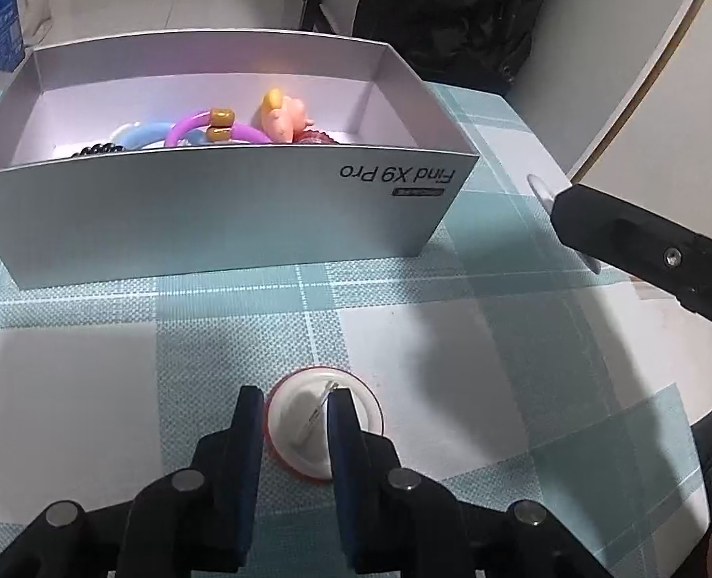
How far does the open grey box located at (219, 210) sit from the red-rimmed pin badge located at (303, 424)? Report lengths in cm. Tell me briefly.
=> It's about 7.6 cm.
Is pixel (547, 154) less than 64 cm out from the lens?
=> yes
Estimate how far from the lens the checked tablecloth located at (78, 381) is. Report lengths in cm. Tell me briefly.
=> It's about 11.7 cm away.
What is the direct line distance between the checked tablecloth located at (78, 381) and pixel (547, 154)? Report lengths in cm. Tell me briefly.
=> I get 34.2 cm.
I want to know how far pixel (536, 161) is from the camera. Report lengths in cm. Tell me briefly.
=> 28.5 cm from the camera.
If I'm looking through this camera, how far away is pixel (621, 466)? Report lengths in cm. Tell me briefly.
=> Pixel (621, 466) sits about 16.2 cm away.
Tell me how far into the scene the open grey box located at (219, 210) sits, measured from the camera. Report lengths in cm. Tell me briefly.
=> Roughly 13.0 cm from the viewpoint.
